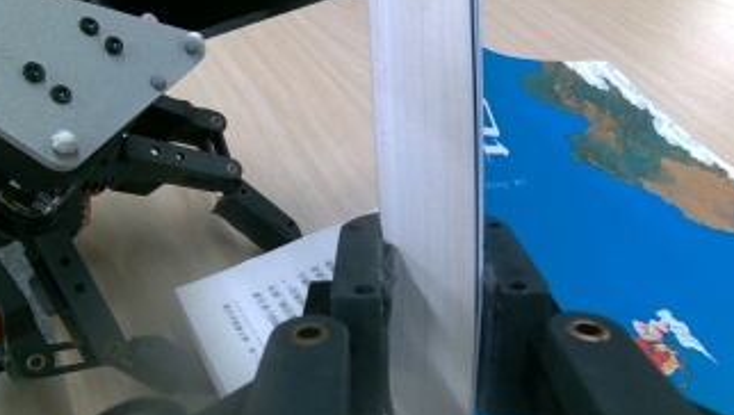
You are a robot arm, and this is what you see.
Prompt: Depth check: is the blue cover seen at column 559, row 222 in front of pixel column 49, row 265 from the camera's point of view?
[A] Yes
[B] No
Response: [B] No

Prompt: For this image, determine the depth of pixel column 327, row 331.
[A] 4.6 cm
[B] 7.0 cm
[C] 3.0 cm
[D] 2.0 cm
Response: [B] 7.0 cm

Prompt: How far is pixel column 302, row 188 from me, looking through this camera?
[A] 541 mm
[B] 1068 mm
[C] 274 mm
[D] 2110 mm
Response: [C] 274 mm

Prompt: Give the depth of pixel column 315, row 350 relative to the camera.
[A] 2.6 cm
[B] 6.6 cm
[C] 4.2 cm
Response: [B] 6.6 cm

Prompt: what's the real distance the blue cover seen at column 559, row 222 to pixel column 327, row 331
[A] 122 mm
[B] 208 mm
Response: [B] 208 mm

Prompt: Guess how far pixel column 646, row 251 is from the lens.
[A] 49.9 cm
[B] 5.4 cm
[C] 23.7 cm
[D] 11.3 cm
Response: [C] 23.7 cm

